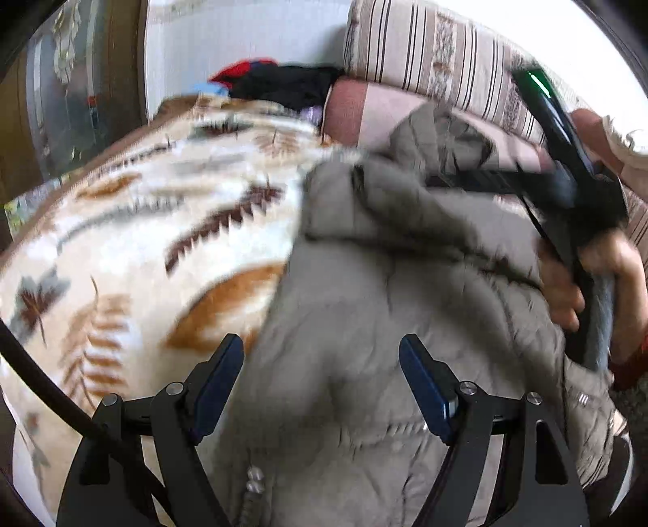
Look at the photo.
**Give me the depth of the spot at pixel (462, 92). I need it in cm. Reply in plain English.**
The distance between the lens and the spot at pixel (462, 92) is 48.6 centimetres.

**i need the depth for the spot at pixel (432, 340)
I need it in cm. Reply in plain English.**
In camera coordinates, the spot at pixel (432, 340) has a depth of 19.3 centimetres.

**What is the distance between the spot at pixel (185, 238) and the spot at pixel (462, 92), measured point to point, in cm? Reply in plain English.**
The estimated distance from the spot at pixel (462, 92) to the spot at pixel (185, 238) is 76.0 centimetres.

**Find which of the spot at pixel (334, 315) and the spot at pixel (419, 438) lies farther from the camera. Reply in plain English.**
Measured from the camera, the farther of the spot at pixel (334, 315) and the spot at pixel (419, 438) is the spot at pixel (334, 315).

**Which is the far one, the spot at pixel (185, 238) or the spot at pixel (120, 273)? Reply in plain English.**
Ranking the spot at pixel (185, 238) and the spot at pixel (120, 273) by depth, the farther comes out as the spot at pixel (185, 238).

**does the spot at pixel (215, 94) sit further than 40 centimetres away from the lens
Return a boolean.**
true

